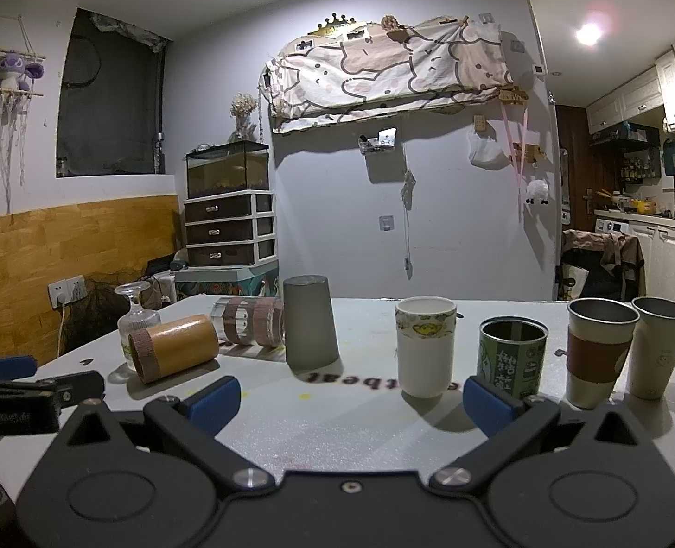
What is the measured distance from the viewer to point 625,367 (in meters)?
0.322

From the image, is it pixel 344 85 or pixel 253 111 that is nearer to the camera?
pixel 344 85

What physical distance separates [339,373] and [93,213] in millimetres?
1222

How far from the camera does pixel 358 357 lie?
46.2 cm

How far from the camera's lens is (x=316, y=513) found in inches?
1.79

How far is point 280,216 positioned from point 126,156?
0.806 m

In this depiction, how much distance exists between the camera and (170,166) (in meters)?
1.537

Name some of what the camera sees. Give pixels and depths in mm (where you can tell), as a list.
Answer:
- pale cup [658,345]
- green can [512,359]: 281 mm
- brown-sleeved cup [600,349]: 248 mm
- white cup [425,345]: 322 mm

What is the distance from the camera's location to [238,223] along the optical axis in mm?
1240

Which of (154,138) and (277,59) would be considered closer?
(277,59)

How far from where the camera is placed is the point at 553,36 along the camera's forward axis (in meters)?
1.392

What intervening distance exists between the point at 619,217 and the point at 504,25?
2.052 meters

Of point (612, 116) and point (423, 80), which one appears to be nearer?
point (423, 80)

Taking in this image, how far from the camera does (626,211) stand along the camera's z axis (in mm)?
2061

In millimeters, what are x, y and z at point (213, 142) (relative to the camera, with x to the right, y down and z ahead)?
(-573, -610, 1445)

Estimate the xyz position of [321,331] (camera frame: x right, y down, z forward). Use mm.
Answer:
(-20, 75, 443)

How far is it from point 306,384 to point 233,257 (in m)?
0.959

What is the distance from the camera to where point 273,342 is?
500 millimetres
